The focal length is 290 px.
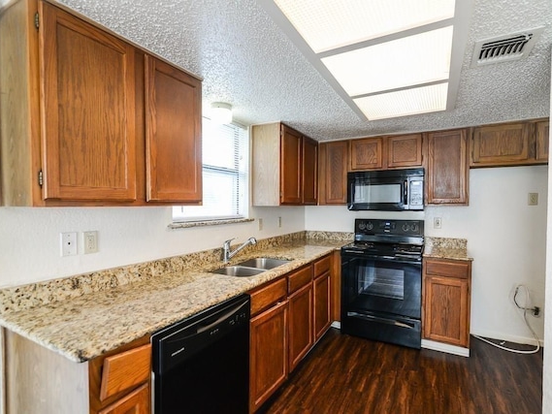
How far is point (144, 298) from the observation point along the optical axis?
4.74 feet

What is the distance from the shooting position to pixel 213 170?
247cm

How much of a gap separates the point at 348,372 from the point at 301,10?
8.18 ft

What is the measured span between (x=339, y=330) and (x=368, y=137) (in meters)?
2.15

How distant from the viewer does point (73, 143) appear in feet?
3.89

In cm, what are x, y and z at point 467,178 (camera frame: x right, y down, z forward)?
(186, -27, 278)

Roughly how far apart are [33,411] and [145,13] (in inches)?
65.8

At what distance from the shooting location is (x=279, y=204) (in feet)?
9.04

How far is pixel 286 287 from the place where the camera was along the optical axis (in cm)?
213

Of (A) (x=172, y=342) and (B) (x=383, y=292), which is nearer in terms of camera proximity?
(A) (x=172, y=342)

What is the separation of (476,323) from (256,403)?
8.24 feet

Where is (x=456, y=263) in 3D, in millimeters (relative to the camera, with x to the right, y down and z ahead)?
(1604, 499, 2543)

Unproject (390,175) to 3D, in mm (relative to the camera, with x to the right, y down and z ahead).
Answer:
(1206, -327, 3024)

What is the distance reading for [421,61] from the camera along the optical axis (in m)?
1.47

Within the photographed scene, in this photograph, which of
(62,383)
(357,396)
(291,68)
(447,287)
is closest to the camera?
(62,383)

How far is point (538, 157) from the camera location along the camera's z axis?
2.51 meters

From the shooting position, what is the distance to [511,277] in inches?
112

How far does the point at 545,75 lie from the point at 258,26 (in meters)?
1.71

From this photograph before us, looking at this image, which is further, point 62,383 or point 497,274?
point 497,274

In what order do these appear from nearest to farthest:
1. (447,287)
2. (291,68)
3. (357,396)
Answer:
(291,68) → (357,396) → (447,287)

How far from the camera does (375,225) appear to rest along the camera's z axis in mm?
3337

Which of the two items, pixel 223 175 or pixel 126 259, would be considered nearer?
pixel 126 259

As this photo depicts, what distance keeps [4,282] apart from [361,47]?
73.7 inches
